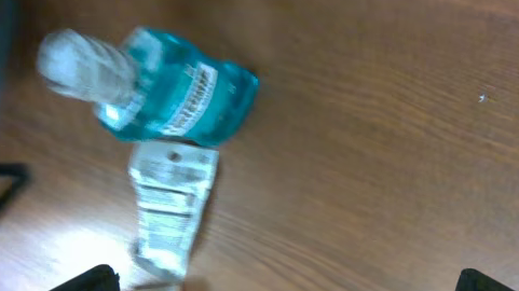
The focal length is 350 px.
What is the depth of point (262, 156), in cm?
32.4
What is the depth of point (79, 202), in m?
0.396
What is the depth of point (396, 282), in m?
0.289
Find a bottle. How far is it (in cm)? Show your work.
Pixel: (166, 93)
Edges: (143, 140), (151, 30)
Span in the image = √((151 - 143)² + (140 - 30)²) = 110 px
Real span ≈ 7.0 cm
Depth = focal length · real span / span in the image = 350 · 7.0 / 110 = 22.3 cm
